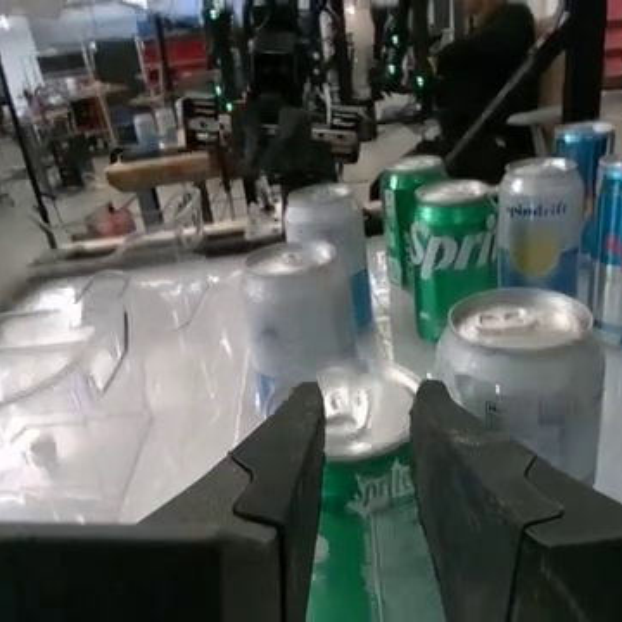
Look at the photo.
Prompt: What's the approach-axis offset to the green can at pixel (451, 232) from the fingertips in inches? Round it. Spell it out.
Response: twelve inches

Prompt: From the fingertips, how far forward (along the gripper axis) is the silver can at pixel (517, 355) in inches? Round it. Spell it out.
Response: three inches

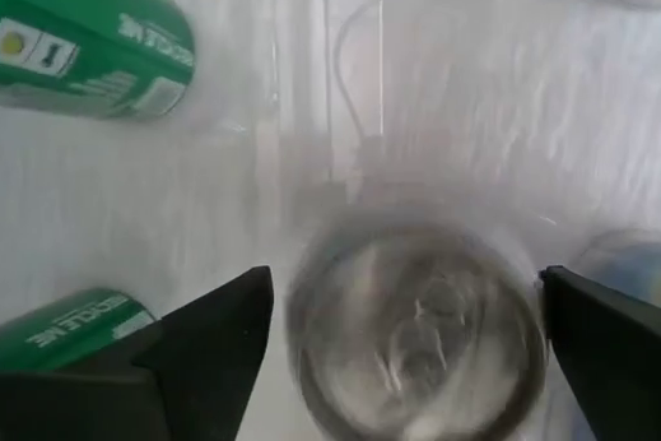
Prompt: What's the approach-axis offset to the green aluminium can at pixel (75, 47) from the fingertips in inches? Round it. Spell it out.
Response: two inches

